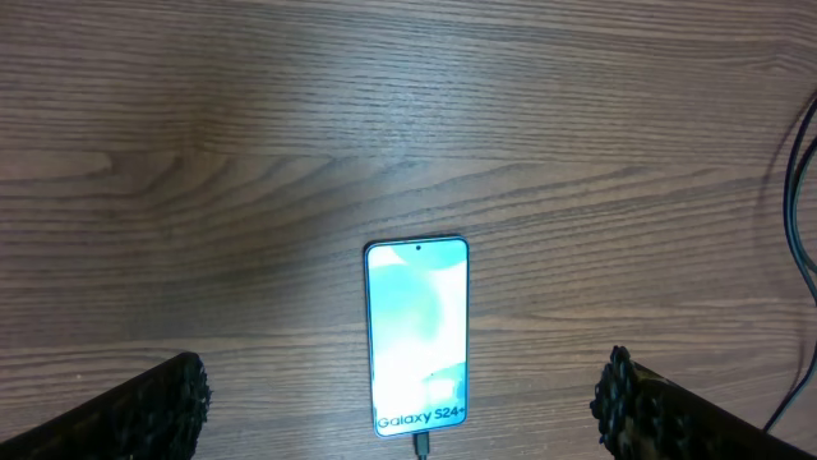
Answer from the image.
(1) How much more forward travel do the fingers need to be level with the phone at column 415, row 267 (m)?
Solution: 0.181m
(2) Is the robot's tool lined up with the phone, allowing 0.04m of error?
Solution: no
